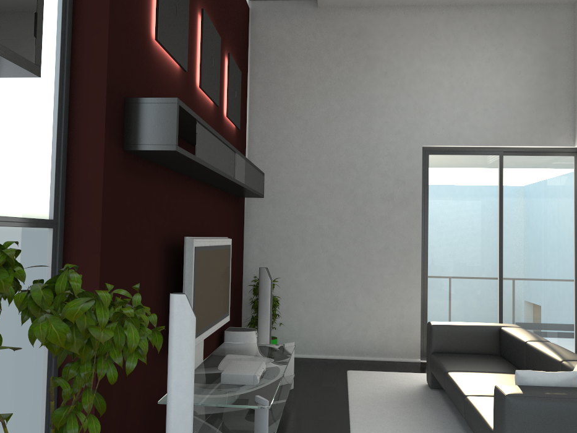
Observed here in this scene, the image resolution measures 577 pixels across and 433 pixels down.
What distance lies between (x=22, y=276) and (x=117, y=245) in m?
1.81

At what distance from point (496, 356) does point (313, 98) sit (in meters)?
3.76

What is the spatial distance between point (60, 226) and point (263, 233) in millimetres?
4311

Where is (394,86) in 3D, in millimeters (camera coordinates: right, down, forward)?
(1349, -1661, 6968)

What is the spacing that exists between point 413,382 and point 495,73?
3.93 metres

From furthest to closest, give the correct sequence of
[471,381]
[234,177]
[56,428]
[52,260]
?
[234,177] → [471,381] → [52,260] → [56,428]

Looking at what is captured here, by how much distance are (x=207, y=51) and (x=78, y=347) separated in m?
4.12

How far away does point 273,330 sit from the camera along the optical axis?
698 centimetres

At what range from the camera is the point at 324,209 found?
22.9 feet

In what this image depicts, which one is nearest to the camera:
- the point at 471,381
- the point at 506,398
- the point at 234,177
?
the point at 506,398

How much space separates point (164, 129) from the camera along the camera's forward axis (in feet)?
10.1

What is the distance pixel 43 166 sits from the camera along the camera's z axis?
8.80ft

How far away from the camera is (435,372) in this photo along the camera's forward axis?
16.8 ft

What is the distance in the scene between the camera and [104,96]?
287cm

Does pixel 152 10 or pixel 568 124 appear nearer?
pixel 152 10

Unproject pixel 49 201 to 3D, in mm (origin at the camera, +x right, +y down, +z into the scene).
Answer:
(-1189, -73, 2745)

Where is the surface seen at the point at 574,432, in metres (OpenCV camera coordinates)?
(1.55, 1.18, 2.98)

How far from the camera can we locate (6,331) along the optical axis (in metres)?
2.41

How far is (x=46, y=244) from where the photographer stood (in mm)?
2725

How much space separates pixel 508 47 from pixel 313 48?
2.46m

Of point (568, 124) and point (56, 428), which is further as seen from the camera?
point (568, 124)

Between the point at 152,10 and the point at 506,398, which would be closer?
the point at 506,398

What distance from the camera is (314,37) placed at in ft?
23.3
